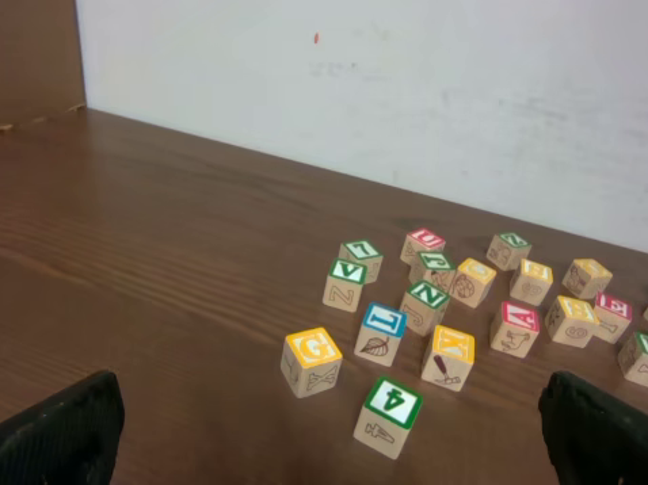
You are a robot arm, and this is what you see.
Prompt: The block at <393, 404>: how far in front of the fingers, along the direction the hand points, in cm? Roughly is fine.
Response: 12 cm.

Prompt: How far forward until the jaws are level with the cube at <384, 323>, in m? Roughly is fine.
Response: 0.19 m.

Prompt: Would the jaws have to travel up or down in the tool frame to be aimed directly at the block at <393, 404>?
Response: Down.

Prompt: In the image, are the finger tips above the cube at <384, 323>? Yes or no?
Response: No.

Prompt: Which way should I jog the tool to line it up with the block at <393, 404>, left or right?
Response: Right.

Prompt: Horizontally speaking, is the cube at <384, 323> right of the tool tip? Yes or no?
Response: Yes.

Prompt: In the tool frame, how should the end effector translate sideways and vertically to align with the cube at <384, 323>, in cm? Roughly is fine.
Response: Right 4 cm, down 12 cm.

